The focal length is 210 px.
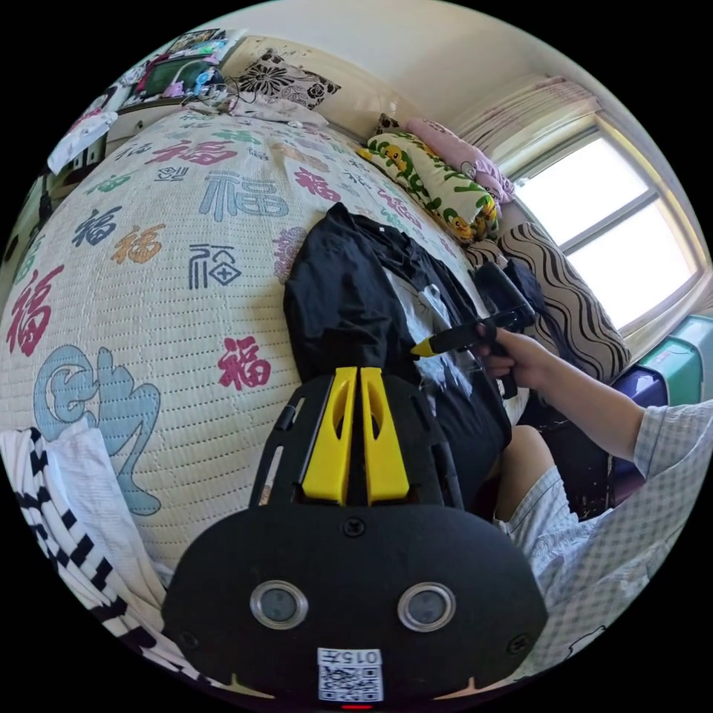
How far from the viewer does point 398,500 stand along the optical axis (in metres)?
0.059

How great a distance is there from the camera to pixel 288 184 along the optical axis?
13.70 inches

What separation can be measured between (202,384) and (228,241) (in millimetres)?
200

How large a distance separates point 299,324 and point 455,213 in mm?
1351

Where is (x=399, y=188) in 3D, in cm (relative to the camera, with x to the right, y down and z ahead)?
(25.8, -109.0, 101.2)

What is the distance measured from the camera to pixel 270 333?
22.3cm

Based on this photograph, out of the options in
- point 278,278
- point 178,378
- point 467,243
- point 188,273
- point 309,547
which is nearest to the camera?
point 309,547

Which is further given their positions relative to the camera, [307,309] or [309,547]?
[307,309]

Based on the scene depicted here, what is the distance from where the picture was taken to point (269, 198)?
0.990 feet

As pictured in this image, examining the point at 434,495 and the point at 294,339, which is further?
the point at 294,339

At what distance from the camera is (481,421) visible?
1.424 feet

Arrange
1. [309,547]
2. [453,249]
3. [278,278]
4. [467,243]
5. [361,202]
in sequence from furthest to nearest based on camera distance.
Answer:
[467,243] > [453,249] > [361,202] > [278,278] > [309,547]

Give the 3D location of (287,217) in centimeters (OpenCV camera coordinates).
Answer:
(-12.8, -26.4, 31.0)

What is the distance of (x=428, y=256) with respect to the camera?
1.899ft

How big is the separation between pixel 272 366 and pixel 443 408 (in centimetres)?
29.9

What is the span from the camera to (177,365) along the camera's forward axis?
0.150m

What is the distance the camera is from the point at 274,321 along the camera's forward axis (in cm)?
23.0

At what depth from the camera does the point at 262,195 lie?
0.972 feet

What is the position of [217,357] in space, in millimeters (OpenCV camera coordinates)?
(-137, -6, 177)

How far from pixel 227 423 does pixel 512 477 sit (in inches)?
29.33

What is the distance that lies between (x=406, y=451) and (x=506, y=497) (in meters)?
0.678

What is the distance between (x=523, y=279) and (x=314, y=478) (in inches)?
47.61

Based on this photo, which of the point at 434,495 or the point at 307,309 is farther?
the point at 307,309
